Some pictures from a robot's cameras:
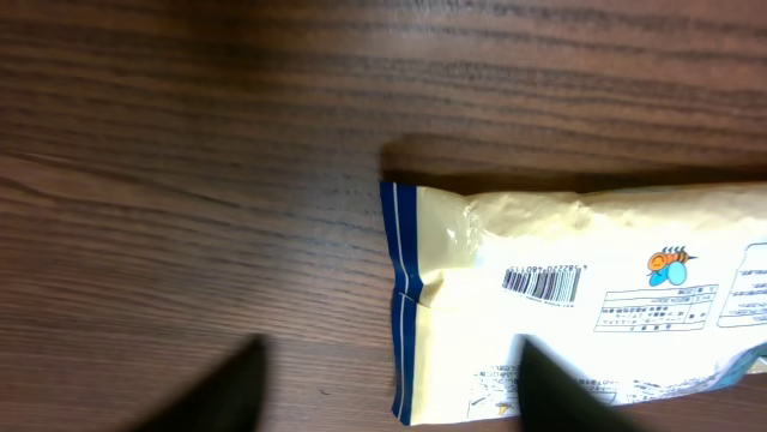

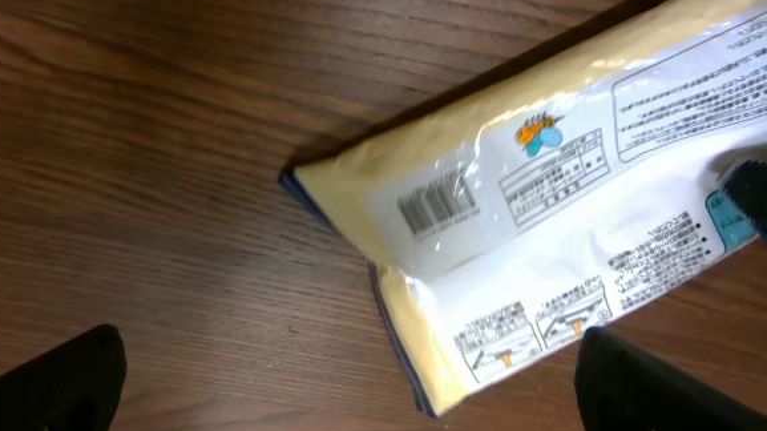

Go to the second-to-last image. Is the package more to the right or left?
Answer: Right.
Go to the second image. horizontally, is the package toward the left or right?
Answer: Right.
